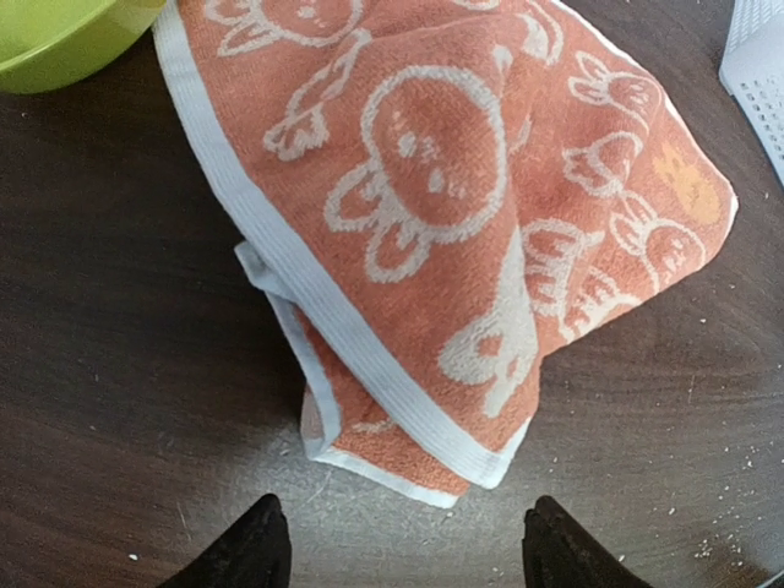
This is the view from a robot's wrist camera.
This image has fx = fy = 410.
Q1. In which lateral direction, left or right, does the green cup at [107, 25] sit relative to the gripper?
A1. Left

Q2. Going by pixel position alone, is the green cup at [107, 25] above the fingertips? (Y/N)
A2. Y

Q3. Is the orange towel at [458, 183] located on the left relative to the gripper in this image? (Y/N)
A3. N

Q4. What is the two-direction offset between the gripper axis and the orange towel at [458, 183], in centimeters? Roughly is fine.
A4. Right 1 cm and up 7 cm

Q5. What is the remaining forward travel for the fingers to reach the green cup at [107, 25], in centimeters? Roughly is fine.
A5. 5 cm

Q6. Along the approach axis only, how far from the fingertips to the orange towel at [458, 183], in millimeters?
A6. 44 mm

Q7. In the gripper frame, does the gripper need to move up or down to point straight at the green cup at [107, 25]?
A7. Up

